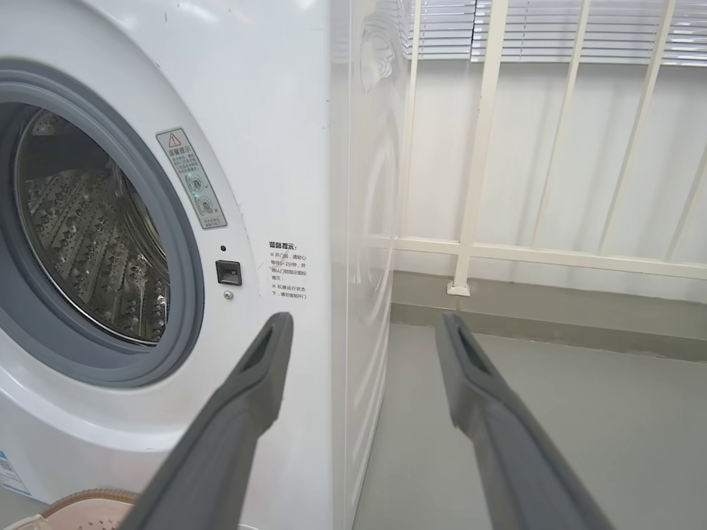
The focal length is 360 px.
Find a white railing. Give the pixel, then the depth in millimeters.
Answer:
(582, 259), 1153 millimeters

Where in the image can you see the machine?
(364, 319)

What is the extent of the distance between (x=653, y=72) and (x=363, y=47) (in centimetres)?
107.8

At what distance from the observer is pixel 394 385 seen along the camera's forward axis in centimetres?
89.6

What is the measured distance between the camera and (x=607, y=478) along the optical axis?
0.65m

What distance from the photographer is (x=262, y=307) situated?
0.992 ft

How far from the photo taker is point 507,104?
3.813ft

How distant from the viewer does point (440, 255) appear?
134.1 centimetres

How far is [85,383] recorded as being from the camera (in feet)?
1.40

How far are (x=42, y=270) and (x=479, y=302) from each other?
111.1 centimetres

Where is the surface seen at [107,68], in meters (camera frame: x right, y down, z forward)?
(-0.189, -0.151, 0.282)

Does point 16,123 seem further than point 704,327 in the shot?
No

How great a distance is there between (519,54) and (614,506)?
1.15 m

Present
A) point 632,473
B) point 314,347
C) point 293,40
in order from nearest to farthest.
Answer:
point 293,40, point 314,347, point 632,473

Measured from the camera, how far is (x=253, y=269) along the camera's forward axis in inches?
12.34

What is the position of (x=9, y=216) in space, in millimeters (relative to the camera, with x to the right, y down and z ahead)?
(-441, -64, 452)

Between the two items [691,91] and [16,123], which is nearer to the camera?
[16,123]

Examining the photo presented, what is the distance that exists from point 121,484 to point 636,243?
1.48 metres

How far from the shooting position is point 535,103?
3.745 feet
